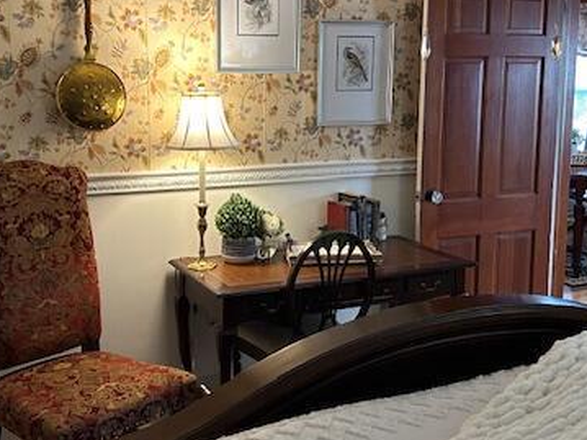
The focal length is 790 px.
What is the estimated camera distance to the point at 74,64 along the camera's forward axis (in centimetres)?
301

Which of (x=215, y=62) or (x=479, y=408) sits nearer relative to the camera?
(x=479, y=408)

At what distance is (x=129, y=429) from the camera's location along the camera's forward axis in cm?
245

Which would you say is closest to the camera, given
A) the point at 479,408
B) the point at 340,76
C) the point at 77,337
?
the point at 479,408

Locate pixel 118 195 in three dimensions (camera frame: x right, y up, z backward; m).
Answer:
(-0.72, 0.10, -3.20)

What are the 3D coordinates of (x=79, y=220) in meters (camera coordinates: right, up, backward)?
(-0.79, 0.00, -2.88)

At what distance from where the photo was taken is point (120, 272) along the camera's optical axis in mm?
3253

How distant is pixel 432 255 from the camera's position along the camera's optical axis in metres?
3.41

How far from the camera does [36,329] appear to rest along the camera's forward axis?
2778 millimetres

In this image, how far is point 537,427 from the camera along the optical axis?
3.39 ft

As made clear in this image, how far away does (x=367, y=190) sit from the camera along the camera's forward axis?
3.75 m

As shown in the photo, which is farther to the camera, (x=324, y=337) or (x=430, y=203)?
(x=430, y=203)

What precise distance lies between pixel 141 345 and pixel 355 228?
106 cm

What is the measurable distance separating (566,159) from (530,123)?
371 millimetres

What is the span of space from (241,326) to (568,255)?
3.94 m

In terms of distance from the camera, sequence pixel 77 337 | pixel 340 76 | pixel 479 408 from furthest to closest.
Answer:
1. pixel 340 76
2. pixel 77 337
3. pixel 479 408

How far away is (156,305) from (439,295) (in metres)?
1.19

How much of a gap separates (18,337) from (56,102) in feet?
2.97

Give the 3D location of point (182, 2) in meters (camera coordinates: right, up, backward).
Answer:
(-0.46, 0.89, -3.18)

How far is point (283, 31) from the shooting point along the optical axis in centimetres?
339

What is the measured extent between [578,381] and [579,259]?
5.19 m

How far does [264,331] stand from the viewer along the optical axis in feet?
10.2

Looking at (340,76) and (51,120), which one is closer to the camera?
(51,120)
